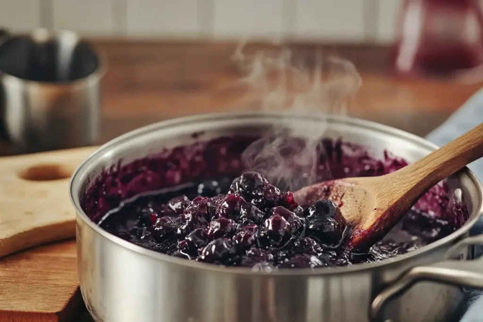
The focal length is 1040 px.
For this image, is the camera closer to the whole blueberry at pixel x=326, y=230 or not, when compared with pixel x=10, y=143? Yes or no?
Yes.
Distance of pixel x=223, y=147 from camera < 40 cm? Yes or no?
No.
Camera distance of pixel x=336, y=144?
About 52.0 cm.
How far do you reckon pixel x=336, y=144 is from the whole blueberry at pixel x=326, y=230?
About 10.0 cm.
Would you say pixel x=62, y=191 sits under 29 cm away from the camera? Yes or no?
No.
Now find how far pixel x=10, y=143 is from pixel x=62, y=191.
About 10.1 cm.
